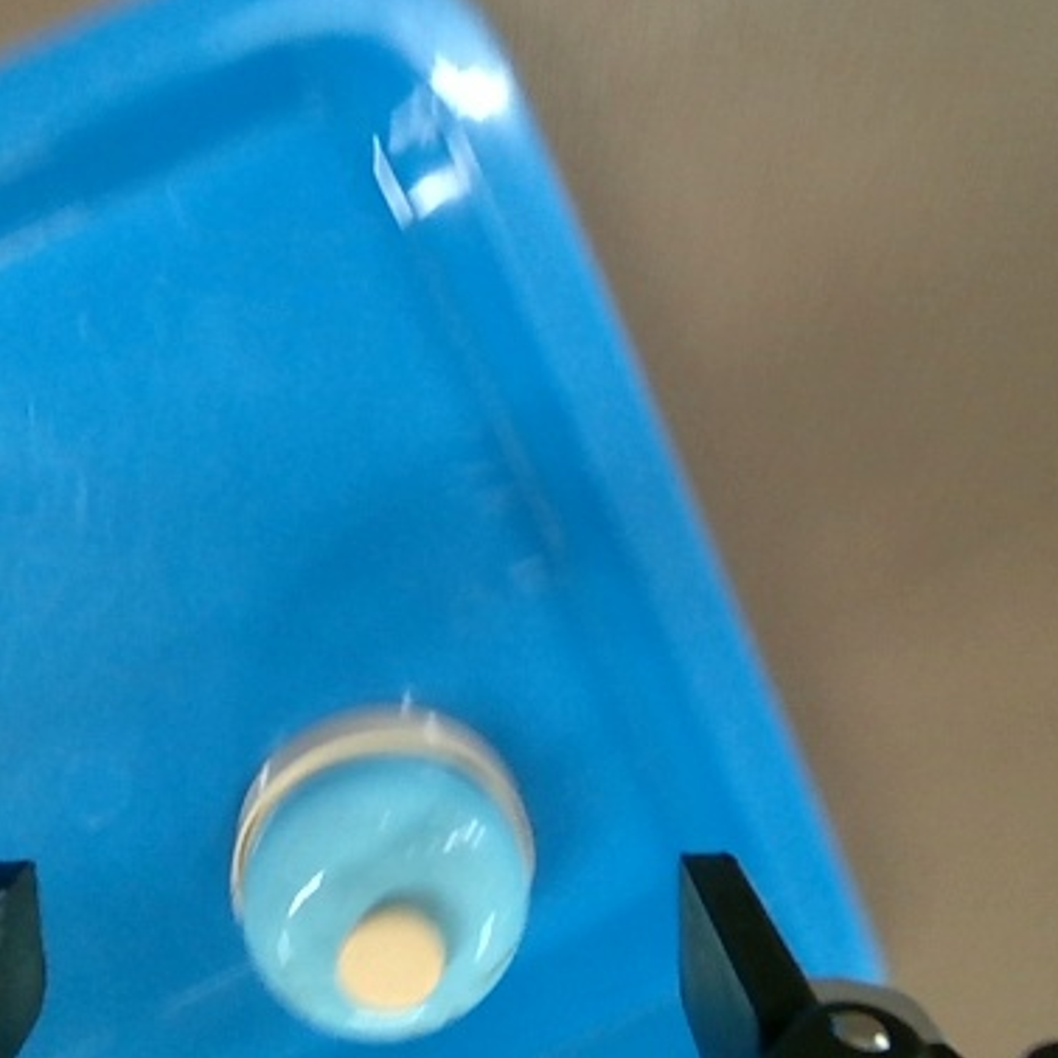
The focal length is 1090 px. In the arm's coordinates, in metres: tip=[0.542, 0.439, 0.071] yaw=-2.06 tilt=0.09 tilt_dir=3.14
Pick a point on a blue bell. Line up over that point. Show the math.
Blue bell: at (383, 882)
Where the gripper would land: (362, 693)
Error right in the picture ≈ 0.003 m
Error up in the picture ≈ -0.023 m
Picture right, in the arm's axes = (cos(yaw), sin(yaw)) = (cos(-2.06), sin(-2.06)) = (-0.470, -0.883)
Picture up, in the arm's axes = (-sin(yaw), cos(yaw)) = (0.883, -0.470)
Move = error right × picture right + error up × picture up = 0.003 × (-0.470, -0.883) + (-0.023) × (0.883, -0.470) = (-0.022, 0.008) m
Goal = tip + move = (0.542, 0.439) + (-0.022, 0.008) = (0.520, 0.447) m
Distance to move = √((-0.022)² + 0.008²) = 0.023 m
Lined up already (within 0.02 m)? 0.023 ≥ 0.02, so no
